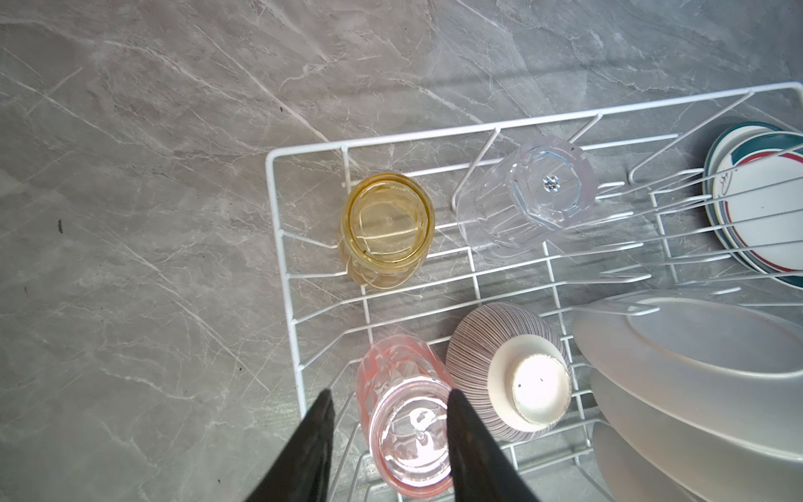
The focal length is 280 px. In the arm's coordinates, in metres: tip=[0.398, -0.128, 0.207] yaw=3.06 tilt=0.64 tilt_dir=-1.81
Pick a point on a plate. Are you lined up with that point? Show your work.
Plate: pixel (709, 359)
Where the gripper would land if lowered straight down: (366, 334)
Error right in the picture ~ 0.239 m
Error up in the picture ~ -0.008 m
Picture right, in the arm's axes = (cos(yaw), sin(yaw)) = (cos(3.06), sin(3.06)) = (-0.997, 0.082)
Picture up, in the arm's axes = (-sin(yaw), cos(yaw)) = (-0.082, -0.997)
Move = error right * picture right + error up * picture up = 0.239 * (-0.997, 0.082) + (-0.008) * (-0.082, -0.997) = (-0.238, 0.028) m
Goal = tip + move = (0.398, -0.128) + (-0.238, 0.028) = (0.160, -0.100) m
Distance to move = sqrt((-0.238)**2 + 0.028**2) = 0.240 m
Lined up (within 0.02 m)? 0.240 >= 0.02, so no
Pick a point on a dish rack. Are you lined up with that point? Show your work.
Dish rack: pixel (659, 249)
Where the gripper would land if lowered straight down: (366, 334)
Error right in the picture ~ 0.345 m
Error up in the picture ~ 0.085 m
Picture right, in the arm's axes = (cos(yaw), sin(yaw)) = (cos(3.06), sin(3.06)) = (-0.997, 0.082)
Picture up, in the arm's axes = (-sin(yaw), cos(yaw)) = (-0.082, -0.997)
Move = error right * picture right + error up * picture up = 0.345 * (-0.997, 0.082) + 0.085 * (-0.082, -0.997) = (-0.351, -0.056) m
Goal = tip + move = (0.398, -0.128) + (-0.351, -0.056) = (0.047, -0.184) m
Distance to move = sqrt((-0.351)**2 + (-0.056)**2) = 0.355 m
Lined up (within 0.02 m)? 0.355 >= 0.02, so no
